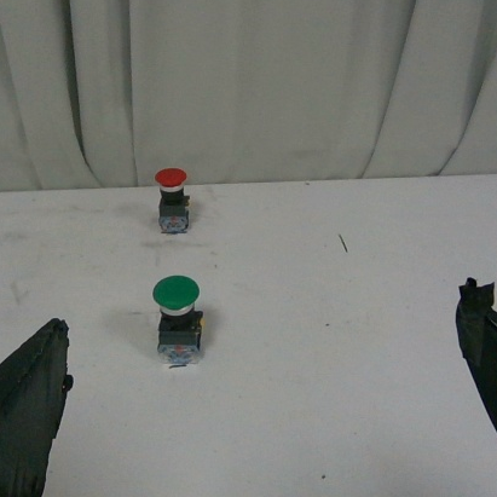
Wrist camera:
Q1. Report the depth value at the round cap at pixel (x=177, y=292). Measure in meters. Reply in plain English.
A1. The distance between the lens and the round cap at pixel (x=177, y=292) is 0.399 meters.

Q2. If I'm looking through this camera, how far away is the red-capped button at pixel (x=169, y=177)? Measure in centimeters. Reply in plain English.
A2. Along the camera's viewing axis, the red-capped button at pixel (x=169, y=177) is 58.5 centimeters out.

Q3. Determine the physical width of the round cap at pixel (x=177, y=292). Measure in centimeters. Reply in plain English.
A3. The span of the round cap at pixel (x=177, y=292) from edge to edge is 3.5 centimeters.

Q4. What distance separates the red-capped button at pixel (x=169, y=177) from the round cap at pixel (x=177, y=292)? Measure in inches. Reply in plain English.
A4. The Euclidean distance from the red-capped button at pixel (x=169, y=177) to the round cap at pixel (x=177, y=292) measures 8.5 inches.

